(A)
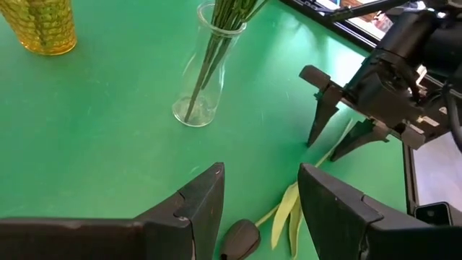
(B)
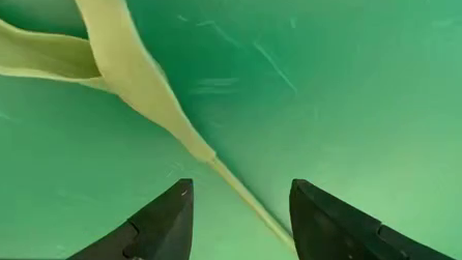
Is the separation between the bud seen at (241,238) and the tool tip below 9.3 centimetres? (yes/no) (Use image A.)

no

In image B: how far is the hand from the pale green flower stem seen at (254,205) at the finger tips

~5.5 centimetres

